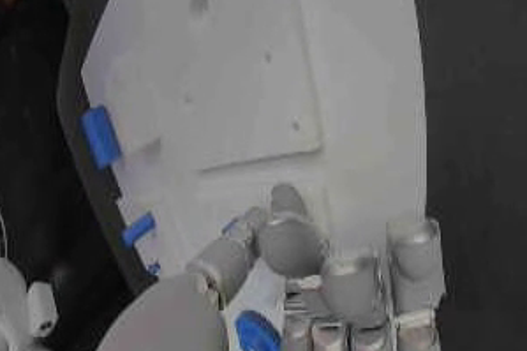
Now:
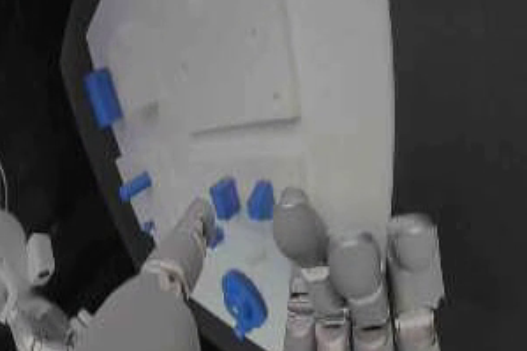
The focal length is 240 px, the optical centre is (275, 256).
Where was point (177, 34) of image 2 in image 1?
[179, 65]
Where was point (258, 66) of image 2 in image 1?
[273, 94]
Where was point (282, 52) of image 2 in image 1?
[301, 77]
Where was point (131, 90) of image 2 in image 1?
[131, 128]
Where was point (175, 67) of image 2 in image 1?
[178, 101]
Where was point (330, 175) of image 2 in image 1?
[357, 208]
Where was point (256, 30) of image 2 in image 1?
[270, 55]
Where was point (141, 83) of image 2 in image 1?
[142, 120]
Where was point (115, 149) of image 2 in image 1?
[116, 189]
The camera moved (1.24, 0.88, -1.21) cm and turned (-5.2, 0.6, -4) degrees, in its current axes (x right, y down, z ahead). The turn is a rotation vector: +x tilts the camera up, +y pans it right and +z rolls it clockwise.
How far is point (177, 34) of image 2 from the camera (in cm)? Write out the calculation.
Match in image 1: (179, 65)
Lens distortion: too large to triangulate
Depth ≈ 14.0 cm
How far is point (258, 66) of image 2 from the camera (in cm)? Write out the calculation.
Match in image 1: (273, 94)
Lens distortion: too large to triangulate
Depth ≈ 11.7 cm
